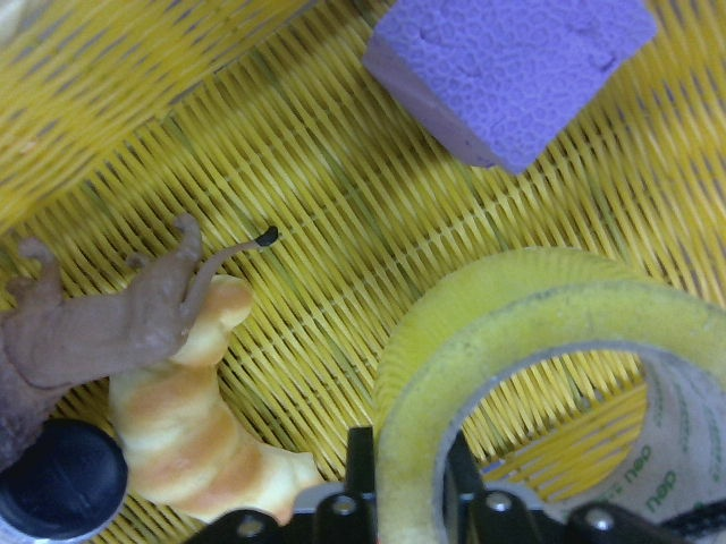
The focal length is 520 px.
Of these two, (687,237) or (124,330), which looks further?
(687,237)

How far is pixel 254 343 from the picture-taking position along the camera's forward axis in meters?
0.234

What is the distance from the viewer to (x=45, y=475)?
0.607 ft

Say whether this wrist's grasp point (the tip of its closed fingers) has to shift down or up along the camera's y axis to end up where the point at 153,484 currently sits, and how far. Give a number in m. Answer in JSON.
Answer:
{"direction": "down", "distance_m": 0.025}

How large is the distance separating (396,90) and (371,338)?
106mm

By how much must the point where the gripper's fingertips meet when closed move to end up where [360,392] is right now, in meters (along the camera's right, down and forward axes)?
(-0.015, -0.003, 0.082)

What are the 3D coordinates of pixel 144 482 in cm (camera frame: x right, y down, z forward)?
(-8.9, 8.5, 20.7)

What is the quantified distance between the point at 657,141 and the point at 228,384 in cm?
21.4

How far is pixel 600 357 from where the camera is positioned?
24.0 centimetres

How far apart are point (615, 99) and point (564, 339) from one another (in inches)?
5.23

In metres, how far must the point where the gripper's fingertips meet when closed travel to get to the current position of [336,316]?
0.086

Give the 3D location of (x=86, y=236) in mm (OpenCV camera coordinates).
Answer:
(-119, -14, 219)

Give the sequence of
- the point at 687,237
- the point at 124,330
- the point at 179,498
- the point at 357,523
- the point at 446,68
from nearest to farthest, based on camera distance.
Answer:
the point at 357,523 → the point at 446,68 → the point at 124,330 → the point at 179,498 → the point at 687,237

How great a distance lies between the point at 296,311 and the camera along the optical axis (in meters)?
0.233

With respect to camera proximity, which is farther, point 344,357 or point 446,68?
point 344,357

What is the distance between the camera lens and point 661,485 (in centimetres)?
17.1

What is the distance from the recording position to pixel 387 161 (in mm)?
218

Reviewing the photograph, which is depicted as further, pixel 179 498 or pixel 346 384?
pixel 346 384

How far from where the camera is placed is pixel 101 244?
0.724 feet

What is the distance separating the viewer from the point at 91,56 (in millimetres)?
162

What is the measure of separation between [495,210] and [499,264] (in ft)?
0.227

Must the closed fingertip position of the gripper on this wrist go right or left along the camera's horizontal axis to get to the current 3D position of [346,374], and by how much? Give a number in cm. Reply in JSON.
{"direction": "left", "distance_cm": 2.1}

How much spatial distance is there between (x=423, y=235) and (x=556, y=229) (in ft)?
0.187

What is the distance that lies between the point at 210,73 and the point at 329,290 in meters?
0.100

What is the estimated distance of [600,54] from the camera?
148 mm

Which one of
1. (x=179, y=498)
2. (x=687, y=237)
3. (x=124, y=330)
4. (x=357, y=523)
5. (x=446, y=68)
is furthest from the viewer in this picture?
(x=687, y=237)

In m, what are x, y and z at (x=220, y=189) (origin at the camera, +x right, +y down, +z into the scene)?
(-0.062, -0.033, 0.219)
